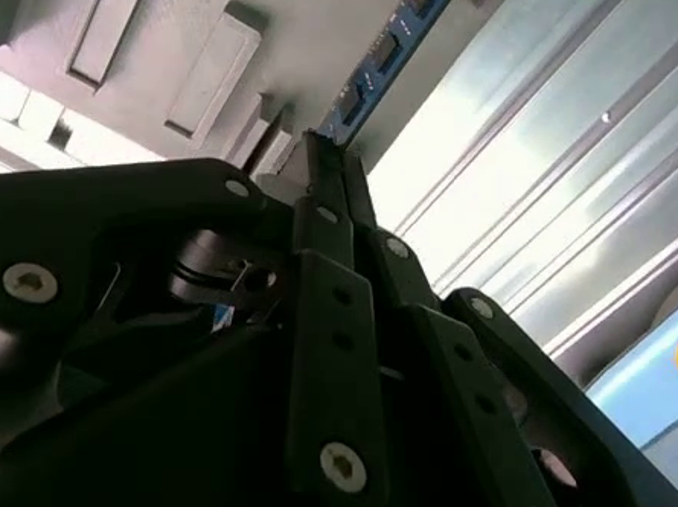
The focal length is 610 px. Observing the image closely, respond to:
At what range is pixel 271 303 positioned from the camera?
11.3 cm

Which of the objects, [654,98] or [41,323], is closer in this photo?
[41,323]

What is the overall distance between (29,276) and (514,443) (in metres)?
0.07

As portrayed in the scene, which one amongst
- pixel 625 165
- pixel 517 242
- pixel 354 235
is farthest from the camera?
pixel 517 242

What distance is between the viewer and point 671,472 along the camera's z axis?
361 mm

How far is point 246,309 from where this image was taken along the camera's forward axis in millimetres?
113

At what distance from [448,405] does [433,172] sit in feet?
0.67

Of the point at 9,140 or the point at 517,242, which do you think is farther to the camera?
the point at 517,242

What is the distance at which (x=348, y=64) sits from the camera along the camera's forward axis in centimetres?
24.4

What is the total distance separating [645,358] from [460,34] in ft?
0.59

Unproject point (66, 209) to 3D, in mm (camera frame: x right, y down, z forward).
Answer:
(-40, -6, 86)

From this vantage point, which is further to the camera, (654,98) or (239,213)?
(654,98)

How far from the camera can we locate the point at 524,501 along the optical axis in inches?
3.01

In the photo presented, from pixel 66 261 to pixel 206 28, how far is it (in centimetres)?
17.8

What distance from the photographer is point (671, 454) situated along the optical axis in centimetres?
35.0

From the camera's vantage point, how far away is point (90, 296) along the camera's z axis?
0.255 ft

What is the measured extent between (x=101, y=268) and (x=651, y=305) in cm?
31.1

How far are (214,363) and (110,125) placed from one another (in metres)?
0.20

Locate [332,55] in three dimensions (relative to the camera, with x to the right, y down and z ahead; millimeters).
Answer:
(-3, -80, 241)

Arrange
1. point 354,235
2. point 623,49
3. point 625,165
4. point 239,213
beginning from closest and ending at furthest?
1. point 239,213
2. point 354,235
3. point 623,49
4. point 625,165

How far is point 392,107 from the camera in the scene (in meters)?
0.26

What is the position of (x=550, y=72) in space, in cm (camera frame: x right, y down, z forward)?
(8.8, -7.6, 25.6)

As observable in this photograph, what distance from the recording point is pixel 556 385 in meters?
0.11
